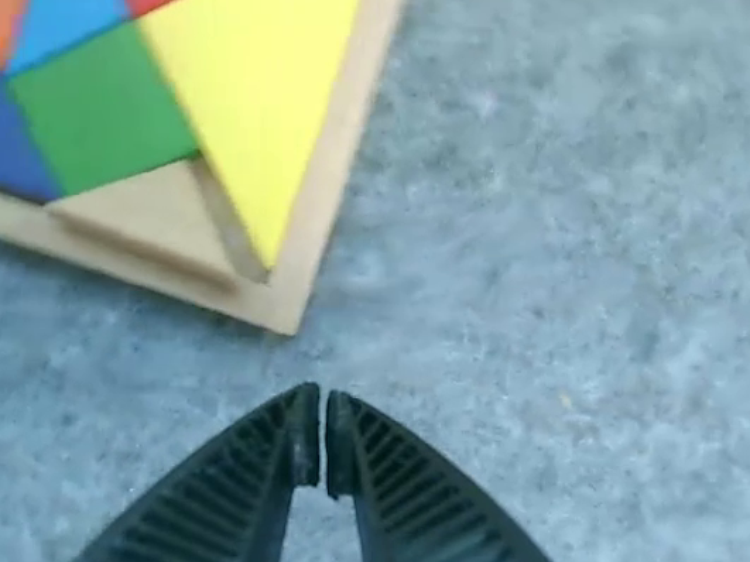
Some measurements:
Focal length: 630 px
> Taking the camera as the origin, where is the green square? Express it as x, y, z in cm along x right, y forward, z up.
-6.3, 15.5, 4.0
